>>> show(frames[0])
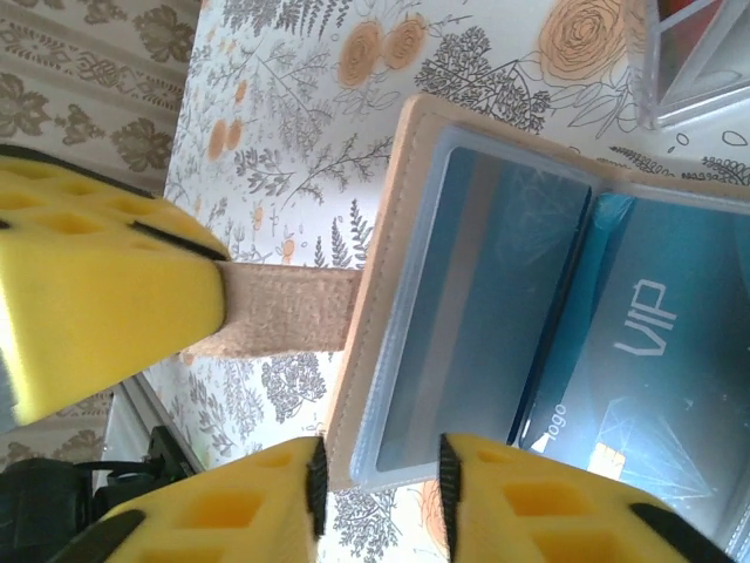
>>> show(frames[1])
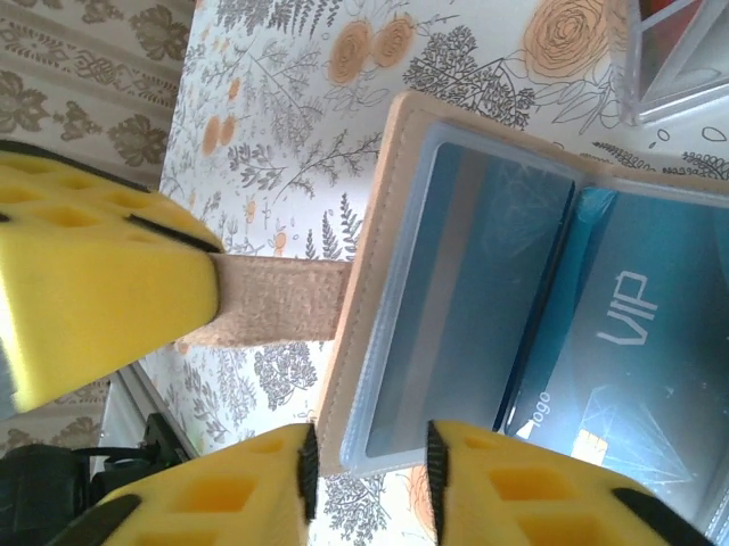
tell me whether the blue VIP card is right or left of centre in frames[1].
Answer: Right
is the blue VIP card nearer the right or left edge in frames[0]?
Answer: Right
